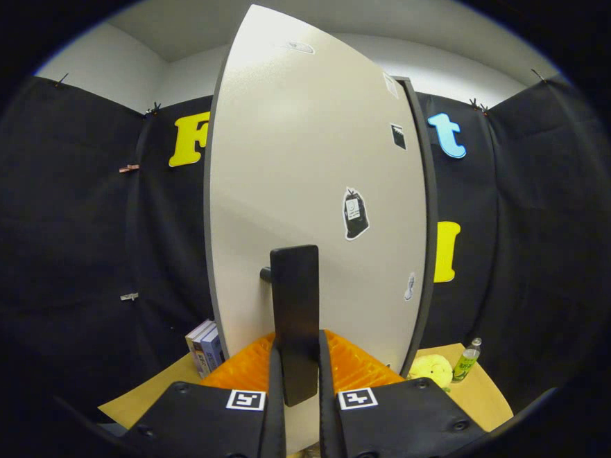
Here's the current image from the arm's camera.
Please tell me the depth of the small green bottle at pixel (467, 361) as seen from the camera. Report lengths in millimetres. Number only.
415

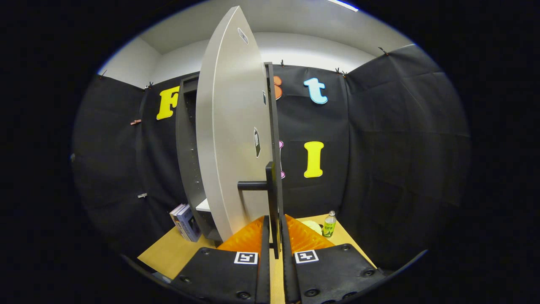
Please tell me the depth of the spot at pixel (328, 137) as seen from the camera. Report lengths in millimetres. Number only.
994

